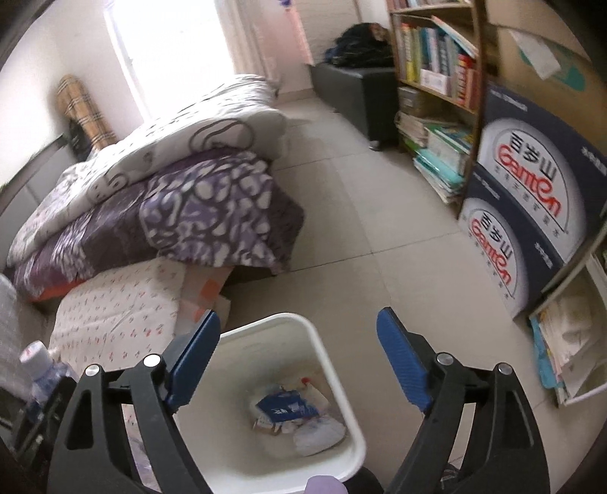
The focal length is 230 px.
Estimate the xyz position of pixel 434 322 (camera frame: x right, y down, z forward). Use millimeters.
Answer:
(324, 168, 475)

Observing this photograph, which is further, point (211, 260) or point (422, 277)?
point (422, 277)

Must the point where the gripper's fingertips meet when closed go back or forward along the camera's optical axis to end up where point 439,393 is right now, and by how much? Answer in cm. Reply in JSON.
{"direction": "back", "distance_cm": 7.6}

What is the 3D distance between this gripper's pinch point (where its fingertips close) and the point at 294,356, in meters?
0.270

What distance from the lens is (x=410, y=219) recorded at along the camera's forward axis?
69.1 cm

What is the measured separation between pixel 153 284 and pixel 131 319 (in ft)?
0.266

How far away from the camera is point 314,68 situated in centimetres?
144.3

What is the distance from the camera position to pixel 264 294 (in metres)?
0.636

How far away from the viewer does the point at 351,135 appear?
116.3 centimetres

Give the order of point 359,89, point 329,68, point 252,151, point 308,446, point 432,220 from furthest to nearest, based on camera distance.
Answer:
point 329,68 > point 359,89 > point 432,220 > point 252,151 > point 308,446

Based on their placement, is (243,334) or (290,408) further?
(290,408)

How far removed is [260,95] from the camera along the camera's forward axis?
0.764 metres

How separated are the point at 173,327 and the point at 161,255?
200mm

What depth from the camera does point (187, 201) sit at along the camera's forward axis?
15.63 inches

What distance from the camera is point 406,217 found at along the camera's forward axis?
2.299 ft

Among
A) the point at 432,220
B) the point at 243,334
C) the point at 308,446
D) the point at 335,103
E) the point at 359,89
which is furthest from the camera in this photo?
the point at 335,103

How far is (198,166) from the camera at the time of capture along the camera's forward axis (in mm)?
436

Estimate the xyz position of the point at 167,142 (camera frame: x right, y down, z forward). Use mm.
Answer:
(-308, -255, 442)

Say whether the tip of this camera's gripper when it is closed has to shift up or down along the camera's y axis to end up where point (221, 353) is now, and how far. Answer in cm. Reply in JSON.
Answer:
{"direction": "down", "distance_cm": 10.8}

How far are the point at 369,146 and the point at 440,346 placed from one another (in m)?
0.963

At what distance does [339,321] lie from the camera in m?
0.541

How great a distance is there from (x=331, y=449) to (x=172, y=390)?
1.396 ft

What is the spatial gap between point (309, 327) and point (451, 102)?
2.292ft

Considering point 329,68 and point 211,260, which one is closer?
point 211,260

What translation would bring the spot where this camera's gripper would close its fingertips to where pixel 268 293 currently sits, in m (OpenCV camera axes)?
(-0.085, 0.078, 0.506)

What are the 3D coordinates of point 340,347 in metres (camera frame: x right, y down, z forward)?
(0.095, 0.219, 0.498)

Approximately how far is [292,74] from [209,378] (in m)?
2.359
